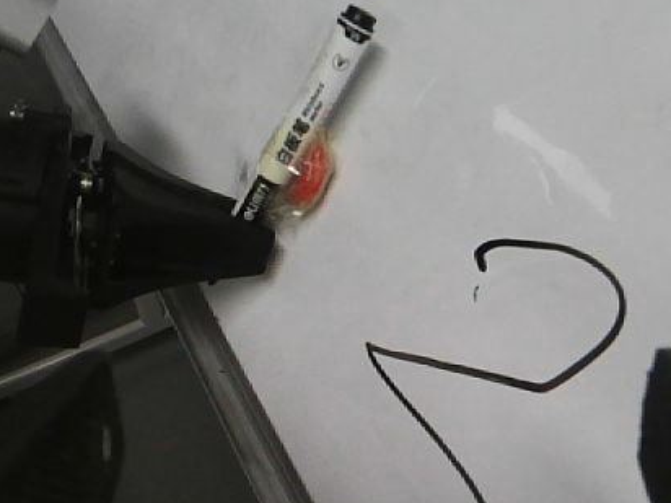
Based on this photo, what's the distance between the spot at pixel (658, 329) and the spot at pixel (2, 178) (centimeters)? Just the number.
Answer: 22.0
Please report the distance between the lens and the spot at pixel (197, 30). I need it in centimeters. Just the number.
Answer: 43.2
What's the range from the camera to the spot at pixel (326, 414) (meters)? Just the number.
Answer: 0.323
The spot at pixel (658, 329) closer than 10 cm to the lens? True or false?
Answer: False.
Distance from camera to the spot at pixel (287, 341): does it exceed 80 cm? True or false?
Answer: False.
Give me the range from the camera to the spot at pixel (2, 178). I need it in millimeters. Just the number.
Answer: 281
